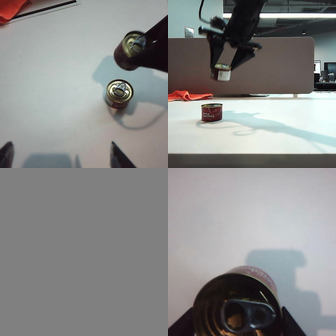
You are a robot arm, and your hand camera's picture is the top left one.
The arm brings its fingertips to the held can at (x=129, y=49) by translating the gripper 8.8 cm to the right, 0.9 cm up and 17.2 cm forward.
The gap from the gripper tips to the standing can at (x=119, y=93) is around 22.2 cm.
